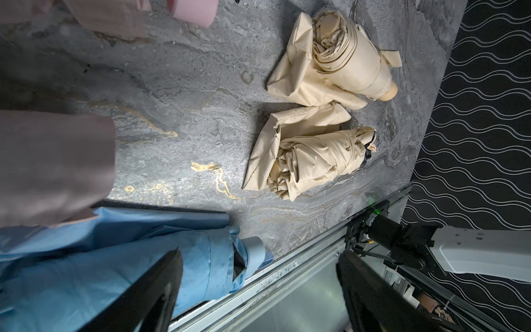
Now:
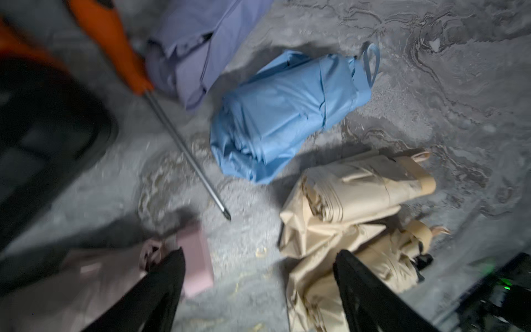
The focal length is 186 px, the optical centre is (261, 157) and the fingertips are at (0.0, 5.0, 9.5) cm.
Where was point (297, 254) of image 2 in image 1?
[287, 93]
